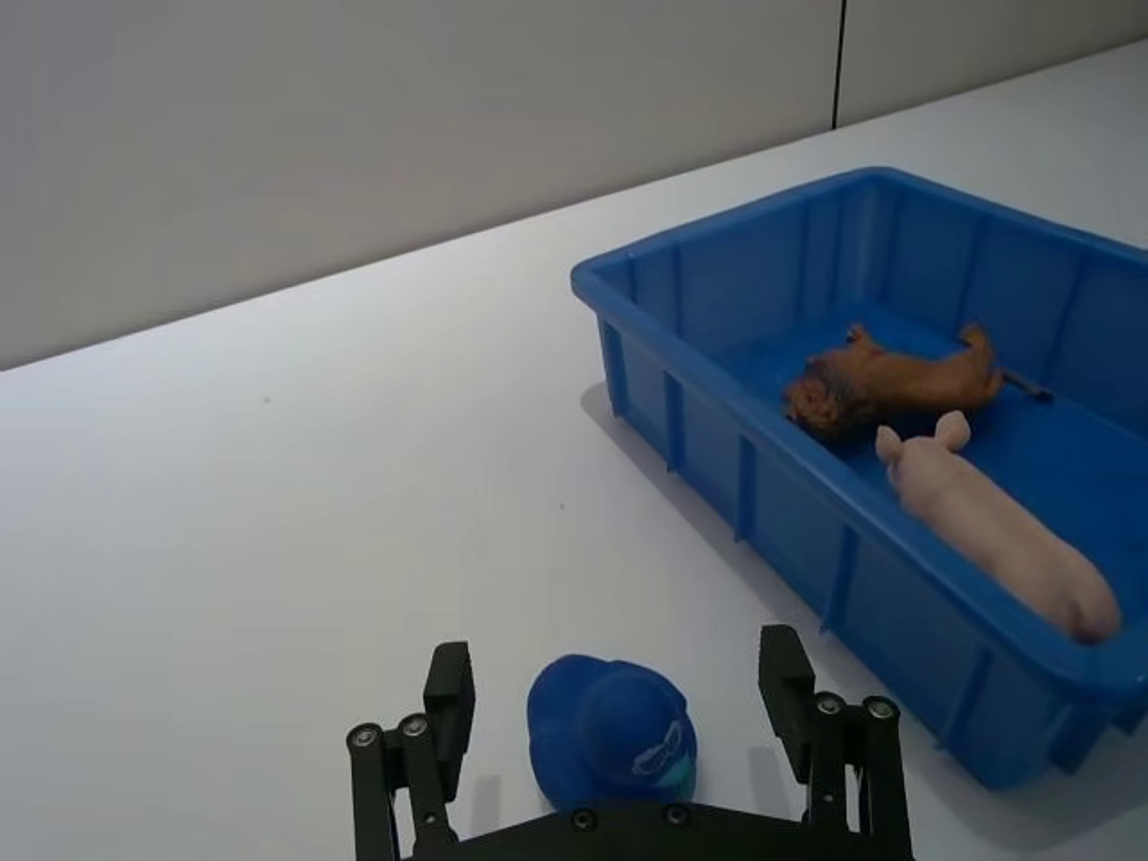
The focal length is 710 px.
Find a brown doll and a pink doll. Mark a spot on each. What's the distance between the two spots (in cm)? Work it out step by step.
Brown doll: pixel (890, 382), depth ≈ 26.8 cm
Pink doll: pixel (994, 537), depth ≈ 18.9 cm
Gap across the image ≈ 4.6 cm
Depth gap = 26.8 - 18.9 = 7.9 cm
Distance = √(gap across the image² + depth gap²) = √(4.6² + 7.9²) = 9.1 cm
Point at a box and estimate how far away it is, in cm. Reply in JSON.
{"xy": [718, 271], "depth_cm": 32.0}
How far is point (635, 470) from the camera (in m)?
0.295
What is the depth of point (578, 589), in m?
0.247
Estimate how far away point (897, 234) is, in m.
0.341
